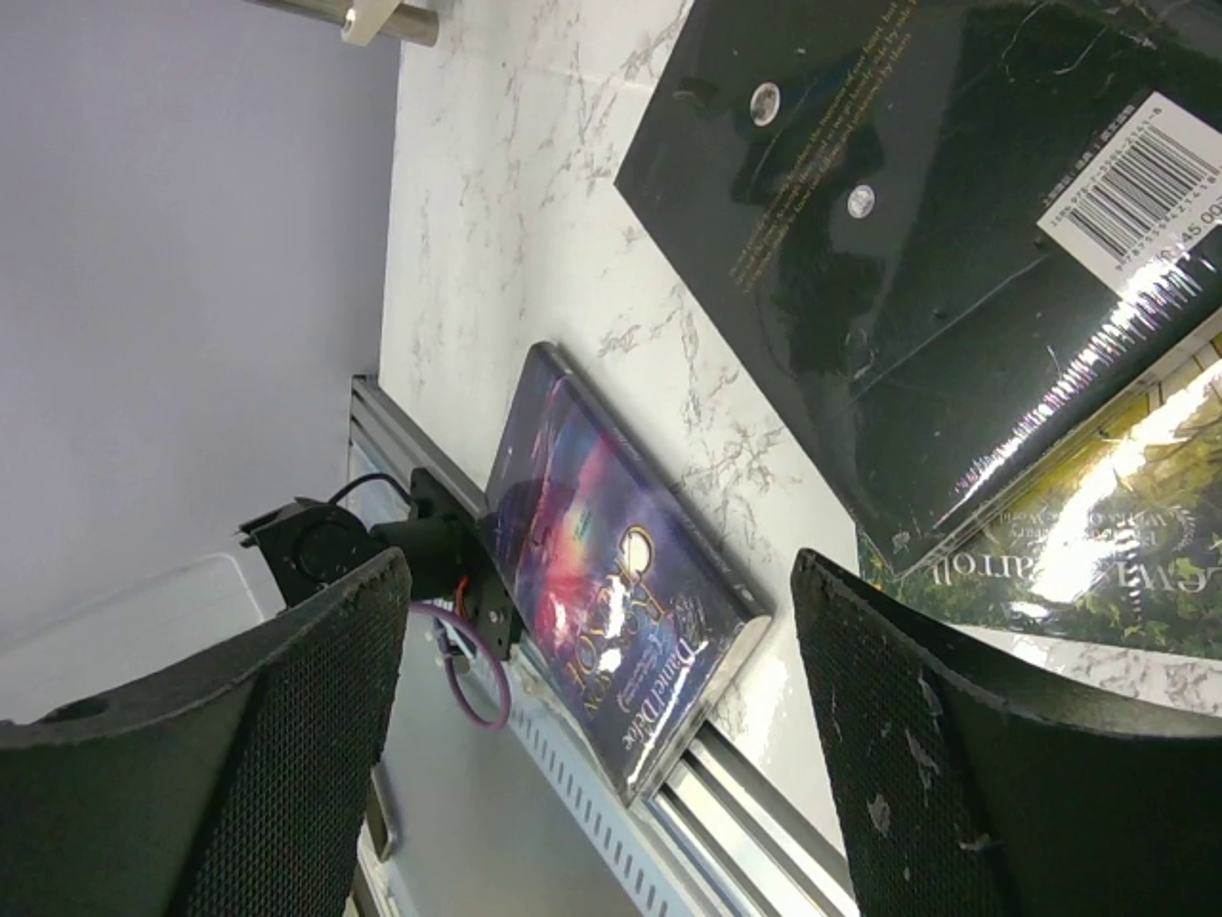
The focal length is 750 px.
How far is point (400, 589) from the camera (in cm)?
14.1
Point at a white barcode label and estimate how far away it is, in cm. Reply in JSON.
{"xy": [1142, 201], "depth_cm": 16.9}
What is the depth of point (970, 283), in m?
0.20
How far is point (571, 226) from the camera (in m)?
0.43
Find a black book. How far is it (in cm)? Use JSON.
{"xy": [940, 211], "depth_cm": 20.9}
